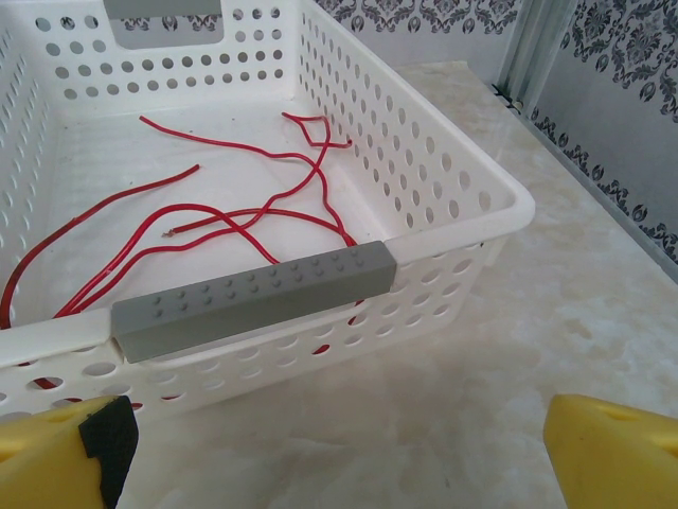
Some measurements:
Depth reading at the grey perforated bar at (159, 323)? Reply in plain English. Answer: About 10.5 cm.
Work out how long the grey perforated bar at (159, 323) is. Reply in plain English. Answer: I'd put the grey perforated bar at (159, 323) at 7.8 cm.
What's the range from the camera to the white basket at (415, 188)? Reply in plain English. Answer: Maybe 22.0 cm.
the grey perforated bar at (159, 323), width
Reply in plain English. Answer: Looks like 1.7 cm.
